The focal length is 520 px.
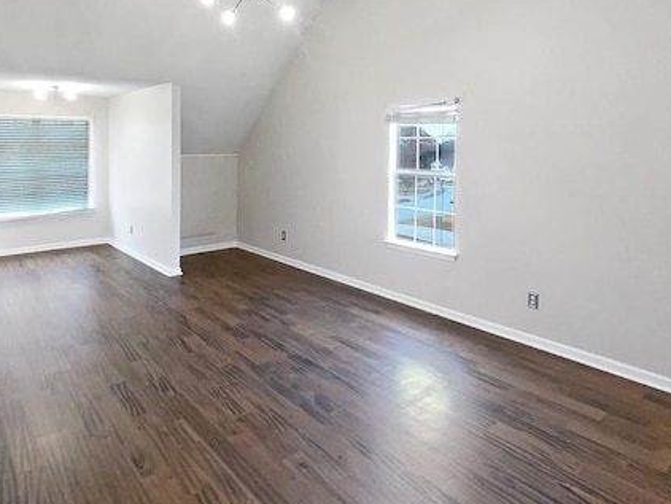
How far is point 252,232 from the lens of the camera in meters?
7.94

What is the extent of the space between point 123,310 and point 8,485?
110 inches

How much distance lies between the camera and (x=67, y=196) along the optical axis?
7.54m

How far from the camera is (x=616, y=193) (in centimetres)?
400

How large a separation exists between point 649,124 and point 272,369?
3074 millimetres

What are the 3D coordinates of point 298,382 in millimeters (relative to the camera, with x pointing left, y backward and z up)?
(272, -3577, -924)

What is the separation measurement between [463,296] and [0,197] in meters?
6.29

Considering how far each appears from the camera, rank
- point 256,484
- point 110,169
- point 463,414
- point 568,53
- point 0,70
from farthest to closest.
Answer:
point 110,169
point 0,70
point 568,53
point 463,414
point 256,484

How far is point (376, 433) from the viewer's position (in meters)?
2.98

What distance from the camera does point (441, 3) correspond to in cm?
498

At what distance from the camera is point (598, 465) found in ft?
9.28

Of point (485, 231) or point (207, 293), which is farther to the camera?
point (207, 293)

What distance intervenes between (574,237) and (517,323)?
34.2 inches

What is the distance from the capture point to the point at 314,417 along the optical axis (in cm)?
311

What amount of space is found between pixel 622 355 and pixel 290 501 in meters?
2.89

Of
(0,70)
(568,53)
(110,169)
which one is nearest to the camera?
(568,53)

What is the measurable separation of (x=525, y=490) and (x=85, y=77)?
5.72 metres

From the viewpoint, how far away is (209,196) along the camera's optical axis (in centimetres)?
797

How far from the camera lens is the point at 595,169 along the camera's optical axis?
4091mm

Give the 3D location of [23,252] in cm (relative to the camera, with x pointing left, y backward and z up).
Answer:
(461, -712, 0)

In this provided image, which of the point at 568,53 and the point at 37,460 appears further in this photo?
the point at 568,53

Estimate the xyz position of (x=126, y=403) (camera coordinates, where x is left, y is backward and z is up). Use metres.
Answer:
(1.34, -3.11, -0.97)

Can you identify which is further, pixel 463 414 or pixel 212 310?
pixel 212 310
